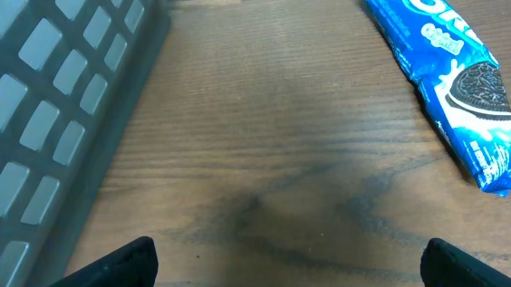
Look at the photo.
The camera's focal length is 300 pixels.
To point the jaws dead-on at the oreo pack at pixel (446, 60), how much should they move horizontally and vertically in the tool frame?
10.8 cm right and 4.0 cm up
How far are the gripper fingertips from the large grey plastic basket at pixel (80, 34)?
17.3 cm
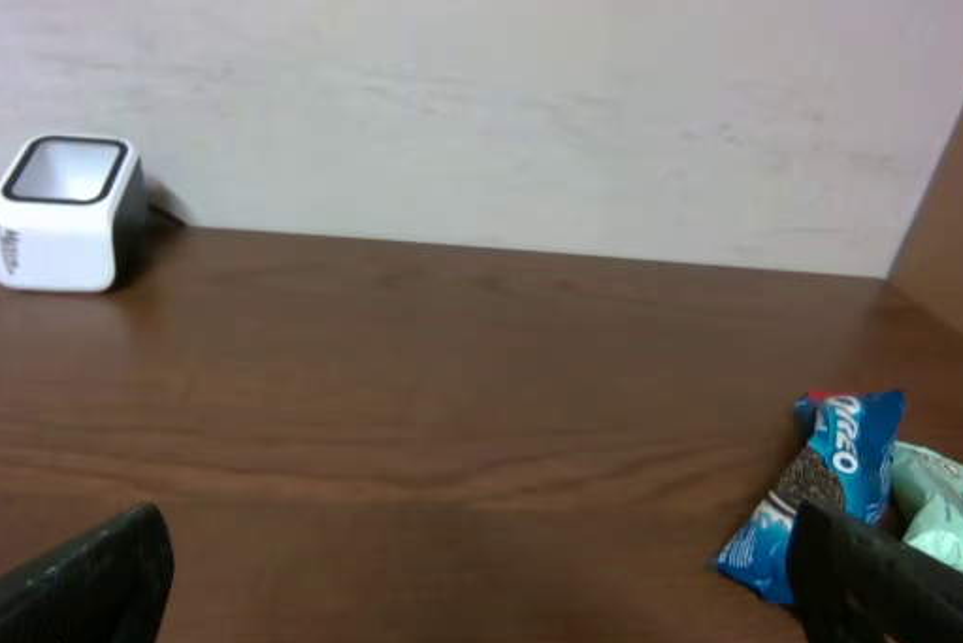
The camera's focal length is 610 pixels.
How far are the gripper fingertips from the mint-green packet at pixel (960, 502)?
36.8 cm
